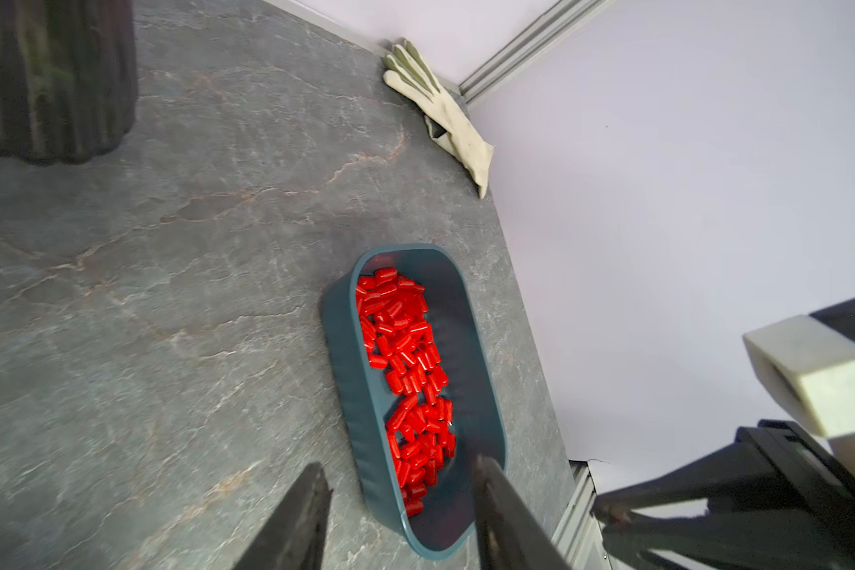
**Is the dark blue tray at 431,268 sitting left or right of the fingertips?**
right

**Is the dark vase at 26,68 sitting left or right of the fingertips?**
left

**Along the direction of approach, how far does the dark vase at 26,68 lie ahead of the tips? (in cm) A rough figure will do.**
12

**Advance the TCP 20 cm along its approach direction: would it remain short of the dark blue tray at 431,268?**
yes

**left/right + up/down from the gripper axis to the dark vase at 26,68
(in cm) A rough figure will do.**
left: 17, up: 11

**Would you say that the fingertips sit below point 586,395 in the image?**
yes

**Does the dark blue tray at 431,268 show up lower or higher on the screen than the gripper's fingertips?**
higher

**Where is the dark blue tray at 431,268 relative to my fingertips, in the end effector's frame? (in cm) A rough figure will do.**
right: 4, down: 6, forward: 28

